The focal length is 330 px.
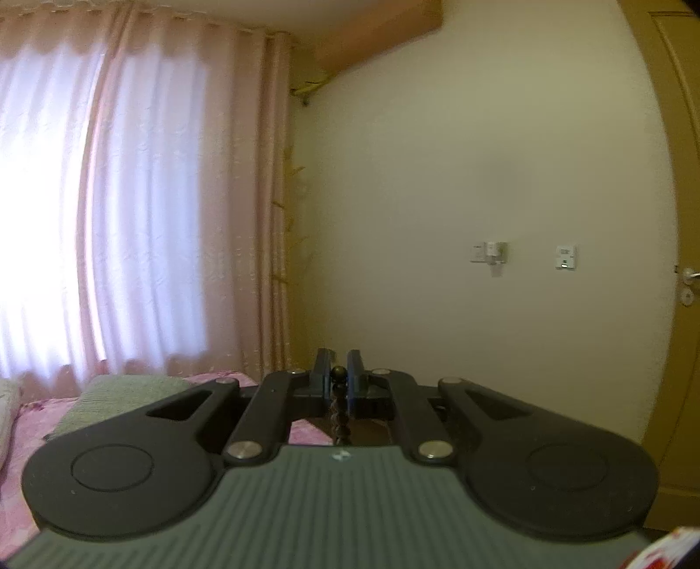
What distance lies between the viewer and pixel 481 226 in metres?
1.279

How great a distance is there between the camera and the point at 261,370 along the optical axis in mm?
1965

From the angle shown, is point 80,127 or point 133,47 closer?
point 80,127

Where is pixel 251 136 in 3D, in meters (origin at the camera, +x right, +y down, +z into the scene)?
(-0.561, -0.874, 1.850)

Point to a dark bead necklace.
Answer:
(338, 374)

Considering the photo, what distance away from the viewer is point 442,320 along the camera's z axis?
1473 mm

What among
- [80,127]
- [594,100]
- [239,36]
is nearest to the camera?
[594,100]

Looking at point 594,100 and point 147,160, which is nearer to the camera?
point 594,100

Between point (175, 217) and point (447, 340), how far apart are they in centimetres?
155.6

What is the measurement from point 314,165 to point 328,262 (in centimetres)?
65.2

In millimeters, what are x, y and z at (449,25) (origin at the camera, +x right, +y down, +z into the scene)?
(545, -1270, 1215)

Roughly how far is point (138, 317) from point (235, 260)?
0.670 meters

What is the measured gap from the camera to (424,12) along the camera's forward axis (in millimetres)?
1205

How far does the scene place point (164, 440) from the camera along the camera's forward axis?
2.25 inches

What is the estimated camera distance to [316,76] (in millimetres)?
2055

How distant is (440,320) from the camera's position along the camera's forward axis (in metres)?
1.484

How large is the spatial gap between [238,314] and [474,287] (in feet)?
4.371

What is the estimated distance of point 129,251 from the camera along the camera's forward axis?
1434 millimetres
